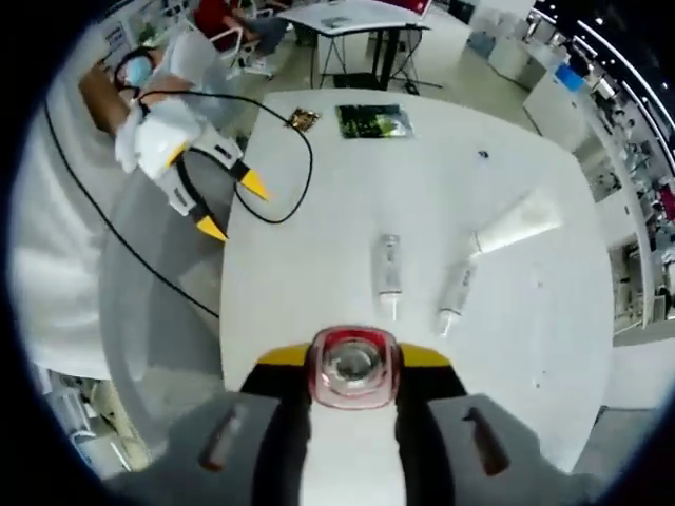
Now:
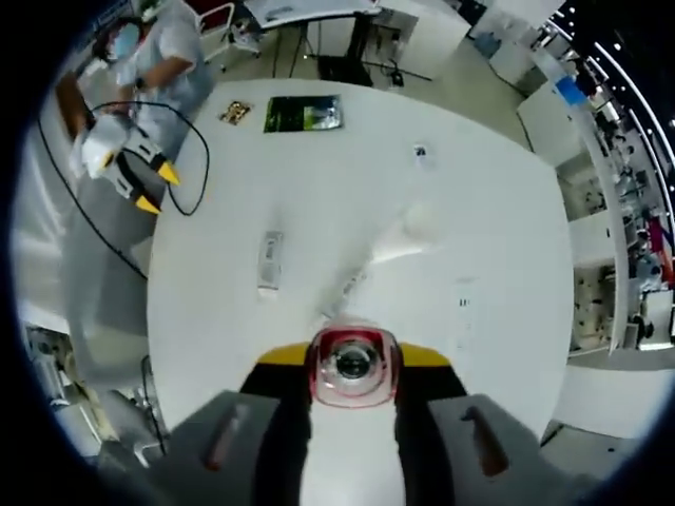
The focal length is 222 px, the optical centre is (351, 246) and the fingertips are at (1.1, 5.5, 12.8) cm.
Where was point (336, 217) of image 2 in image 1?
[436, 217]
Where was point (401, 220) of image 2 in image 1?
[519, 208]
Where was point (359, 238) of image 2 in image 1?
[457, 236]
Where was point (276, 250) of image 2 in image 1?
[395, 253]
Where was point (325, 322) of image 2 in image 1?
[449, 319]
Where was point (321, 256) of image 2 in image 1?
[431, 255]
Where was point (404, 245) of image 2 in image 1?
[523, 229]
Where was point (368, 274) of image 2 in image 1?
[474, 267]
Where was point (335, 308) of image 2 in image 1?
[460, 302]
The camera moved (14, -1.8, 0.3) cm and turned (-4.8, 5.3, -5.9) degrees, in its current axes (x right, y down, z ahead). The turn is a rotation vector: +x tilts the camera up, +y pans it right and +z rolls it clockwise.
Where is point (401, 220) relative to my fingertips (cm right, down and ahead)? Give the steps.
Same point in image 1: (519, 208)
Lens distortion: too large to triangulate
Estimated depth: about 23.0 cm
Right of the camera = (x - centre x) * depth / focal length = (401 - 351) * 23.0 / 222 = 5.2 cm
Down from the camera = (y - centre y) * depth / focal length = (220 - 246) * 23.0 / 222 = -2.7 cm
From the fingertips = (right, down, depth) - fingertips = (5.2, -2.7, 23.0) - (1.1, 5.5, 12.8) = (4.1, -8.2, 10.2) cm
Would closing now pinch that exact spot? no
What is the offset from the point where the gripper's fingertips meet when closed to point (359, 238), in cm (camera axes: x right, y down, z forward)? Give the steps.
Same point in image 1: (457, 236)
Lens distortion: too large to triangulate
Estimated depth: about 35.7 cm
Right of the camera = (x - centre x) * depth / focal length = (359 - 351) * 35.7 / 222 = 1.3 cm
Down from the camera = (y - centre y) * depth / focal length = (238 - 246) * 35.7 / 222 = -1.3 cm
From the fingertips = (right, down, depth) - fingertips = (1.3, -1.3, 35.7) - (1.1, 5.5, 12.8) = (0.2, -6.8, 22.9) cm
Would closing now pinch that exact spot? no
